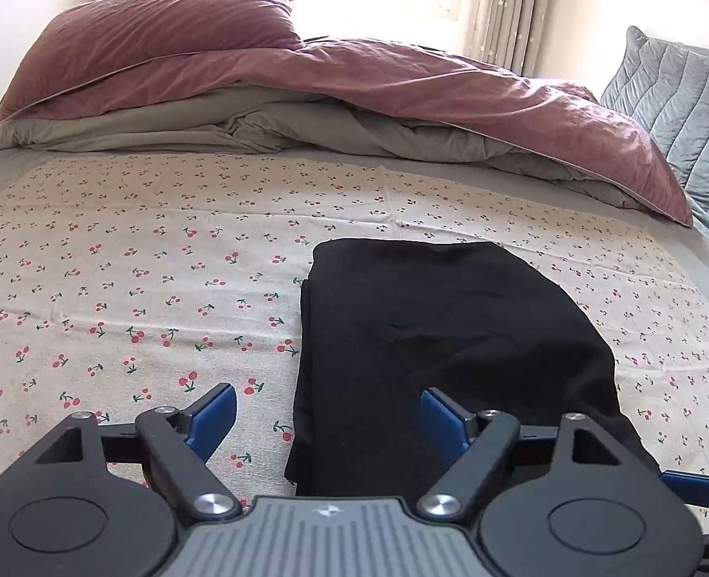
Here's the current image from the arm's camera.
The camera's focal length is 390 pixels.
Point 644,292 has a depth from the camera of 412 mm.
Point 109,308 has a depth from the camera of 264 mm.
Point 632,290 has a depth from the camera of 410 mm.
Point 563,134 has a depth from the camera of 606 mm.
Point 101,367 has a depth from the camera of 218 mm.
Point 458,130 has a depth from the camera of 602 mm.
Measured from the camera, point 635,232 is 574 mm away.
